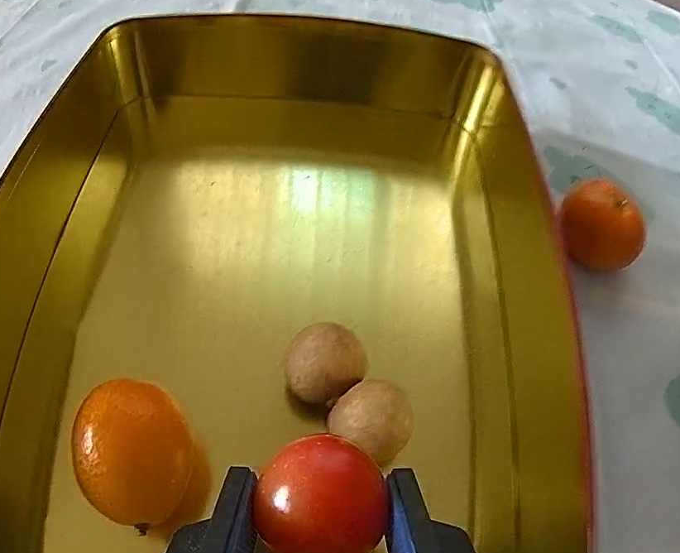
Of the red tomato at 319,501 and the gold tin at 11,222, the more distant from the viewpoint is the gold tin.
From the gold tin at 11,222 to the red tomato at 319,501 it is 134 mm.
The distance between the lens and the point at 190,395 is 156 mm.
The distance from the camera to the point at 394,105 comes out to 239 mm.
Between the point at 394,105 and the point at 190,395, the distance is 165 mm.
